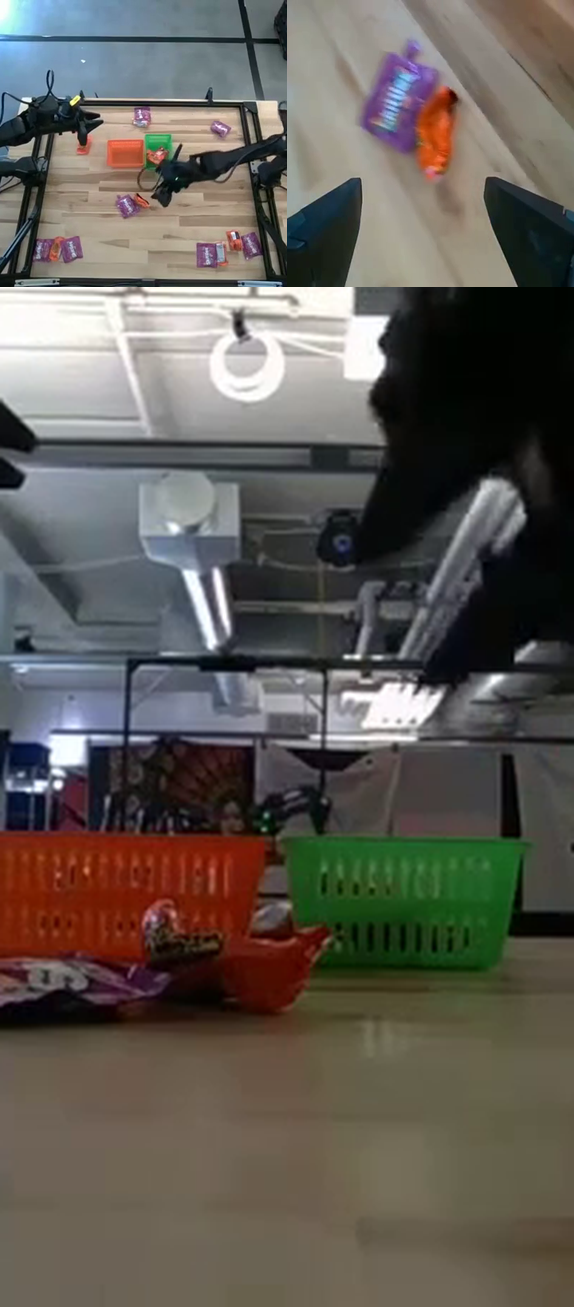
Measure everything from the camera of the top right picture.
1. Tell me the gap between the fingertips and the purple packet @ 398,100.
156 millimetres.
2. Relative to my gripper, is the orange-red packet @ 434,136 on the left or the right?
Confirmed: right.
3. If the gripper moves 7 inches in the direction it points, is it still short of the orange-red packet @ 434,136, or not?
no
